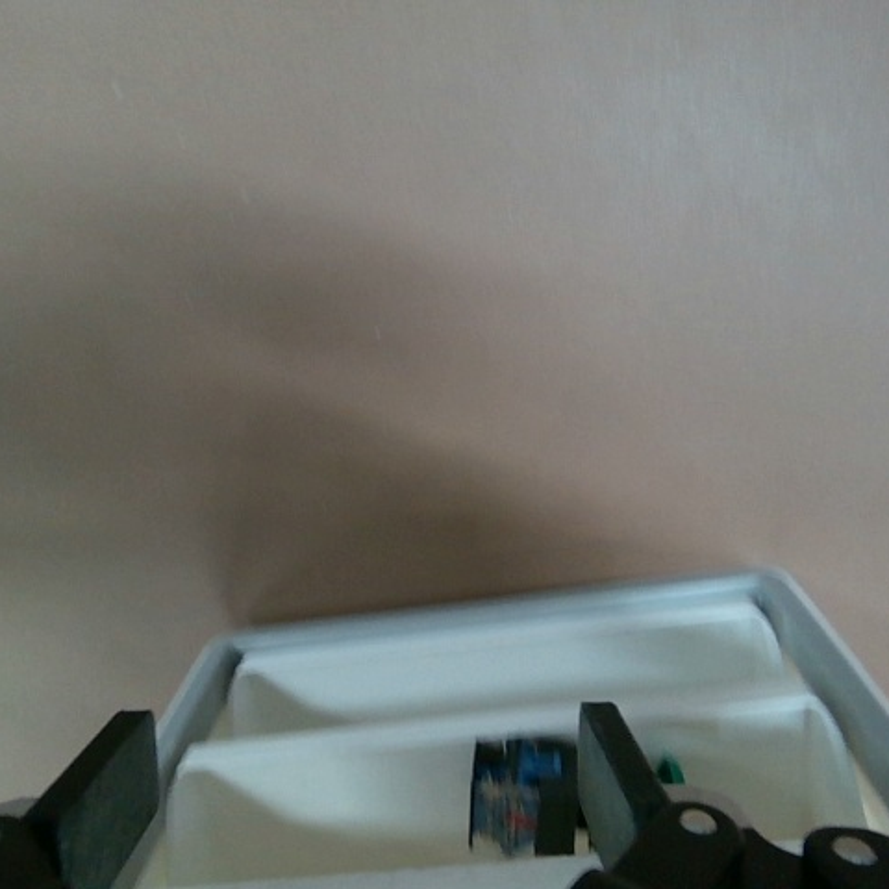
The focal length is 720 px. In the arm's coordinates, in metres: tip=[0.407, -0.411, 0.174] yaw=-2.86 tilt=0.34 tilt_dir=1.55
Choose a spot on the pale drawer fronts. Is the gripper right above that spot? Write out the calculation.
Pale drawer fronts: at (375, 788)
Going straight down, the gripper lands at: (433, 432)
Error right in the picture ≈ -0.017 m
Error up in the picture ≈ -0.113 m
Picture right, in the arm's axes = (cos(yaw), sin(yaw)) = (cos(-2.86), sin(-2.86)) = (-0.961, -0.278)
Picture up, in the arm's axes = (-sin(yaw), cos(yaw)) = (0.278, -0.961)
Move = error right · picture right + error up · picture up = -0.017 · (-0.961, -0.278) + (-0.113) · (0.278, -0.961) = (-0.015, 0.113) m
Target = tip + move = (0.407, -0.411) + (-0.015, 0.113) = (0.392, -0.298) m
Length of the move = √((-0.015)² + 0.113²) = 0.114 m
Lined up (within 0.02 m)? 0.114 ≥ 0.02, so no
